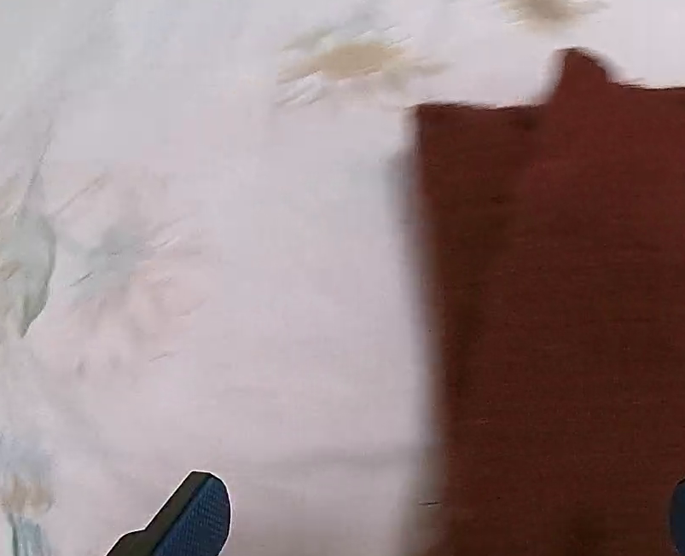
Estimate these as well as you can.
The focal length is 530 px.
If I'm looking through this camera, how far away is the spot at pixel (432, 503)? 15.4 centimeters
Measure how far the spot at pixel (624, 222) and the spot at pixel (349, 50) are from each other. 16.1 centimeters
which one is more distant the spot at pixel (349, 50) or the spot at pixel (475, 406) The spot at pixel (349, 50)
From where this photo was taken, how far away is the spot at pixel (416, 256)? 19.3 centimeters
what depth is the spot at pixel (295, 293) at 19.5 centimeters
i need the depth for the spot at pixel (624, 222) 16.9 centimeters
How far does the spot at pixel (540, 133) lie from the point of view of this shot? 19.3 centimeters
